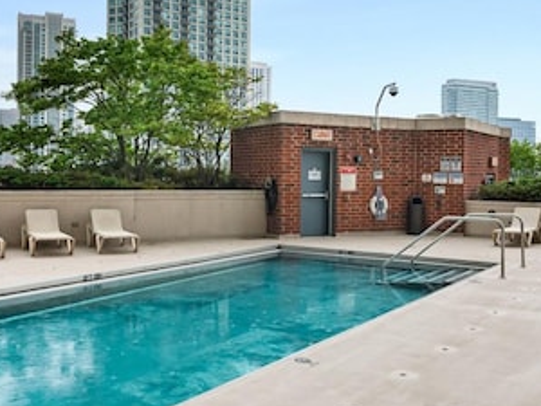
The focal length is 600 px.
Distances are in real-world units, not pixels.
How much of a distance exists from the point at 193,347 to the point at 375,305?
2865 mm

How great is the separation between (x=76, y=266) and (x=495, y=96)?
72.2 meters

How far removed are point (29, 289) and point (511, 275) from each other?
6487 mm

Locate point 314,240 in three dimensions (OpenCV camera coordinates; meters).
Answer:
(0.85, 0.76, 12.87)

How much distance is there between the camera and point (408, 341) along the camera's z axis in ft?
17.5

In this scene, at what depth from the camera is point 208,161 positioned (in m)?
15.1

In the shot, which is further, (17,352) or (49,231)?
(49,231)

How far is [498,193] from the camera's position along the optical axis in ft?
47.5

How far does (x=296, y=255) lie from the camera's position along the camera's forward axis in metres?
11.8

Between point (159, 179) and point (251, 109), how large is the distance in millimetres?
3147

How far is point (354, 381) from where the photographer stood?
4224 mm

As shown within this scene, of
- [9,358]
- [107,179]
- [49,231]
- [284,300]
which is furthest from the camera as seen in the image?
[107,179]

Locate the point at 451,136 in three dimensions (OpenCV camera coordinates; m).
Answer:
(4.01, -1.55, 14.56)

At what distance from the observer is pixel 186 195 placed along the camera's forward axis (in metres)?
12.6

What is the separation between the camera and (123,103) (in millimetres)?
12480

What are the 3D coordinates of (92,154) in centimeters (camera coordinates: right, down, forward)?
(-420, -115, 1374)

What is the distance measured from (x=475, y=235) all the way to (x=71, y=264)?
364 inches

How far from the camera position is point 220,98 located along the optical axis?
50.6 feet

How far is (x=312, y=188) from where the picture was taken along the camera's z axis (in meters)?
13.8

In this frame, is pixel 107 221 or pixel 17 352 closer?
pixel 17 352

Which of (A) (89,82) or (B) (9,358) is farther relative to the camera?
(A) (89,82)

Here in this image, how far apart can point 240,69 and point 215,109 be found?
357 cm

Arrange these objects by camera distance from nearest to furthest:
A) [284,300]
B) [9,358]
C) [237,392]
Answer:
[237,392] → [9,358] → [284,300]
